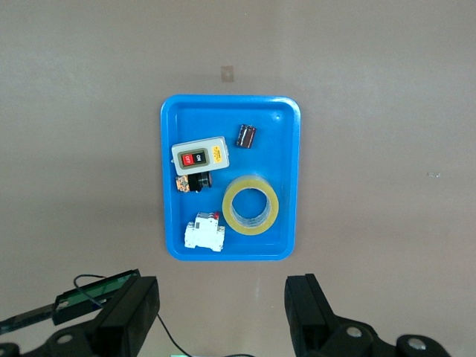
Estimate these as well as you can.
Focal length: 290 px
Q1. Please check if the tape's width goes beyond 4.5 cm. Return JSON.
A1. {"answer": true}

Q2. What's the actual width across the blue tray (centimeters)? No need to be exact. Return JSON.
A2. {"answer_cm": 26}

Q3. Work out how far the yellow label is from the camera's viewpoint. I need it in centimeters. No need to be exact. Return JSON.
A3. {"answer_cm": 53}

